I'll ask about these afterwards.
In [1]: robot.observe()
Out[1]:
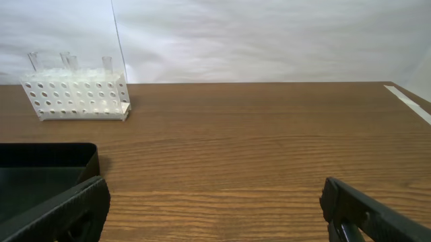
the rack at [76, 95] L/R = Left.
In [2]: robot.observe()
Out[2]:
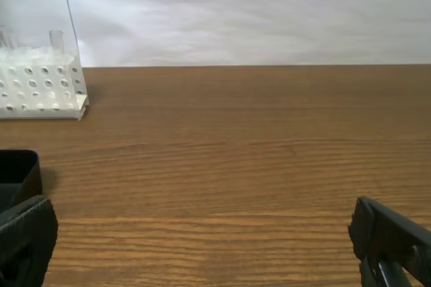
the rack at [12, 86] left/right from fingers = Left by 11 inches.
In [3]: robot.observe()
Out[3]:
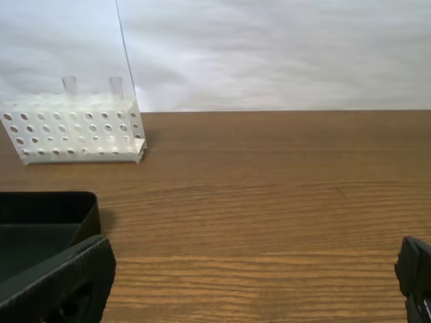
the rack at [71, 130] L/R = Left.
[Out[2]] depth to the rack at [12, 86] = 17 inches.
